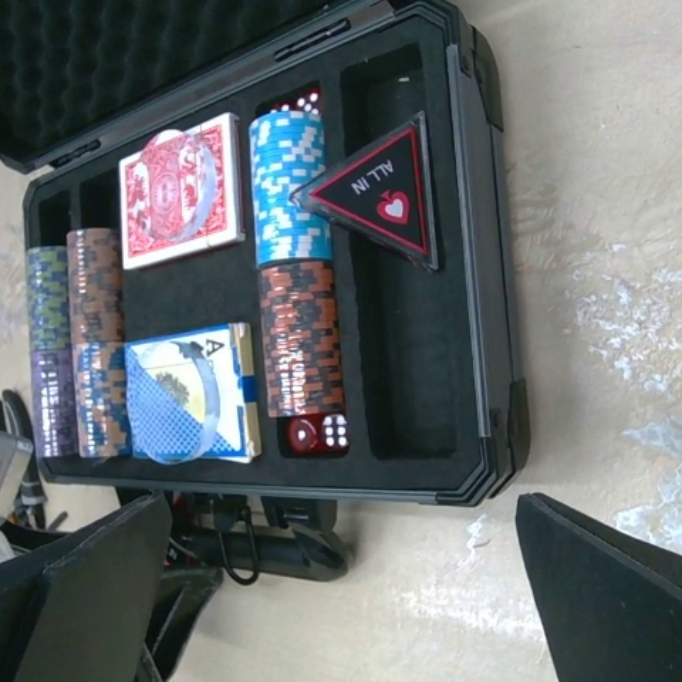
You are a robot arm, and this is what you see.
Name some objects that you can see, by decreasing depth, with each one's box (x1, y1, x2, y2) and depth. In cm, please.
red playing card deck: [118, 114, 244, 269]; 31.8 cm
blue playing card deck: [125, 323, 261, 465]; 31.0 cm
black triangular all-in button: [296, 114, 439, 270]; 26.4 cm

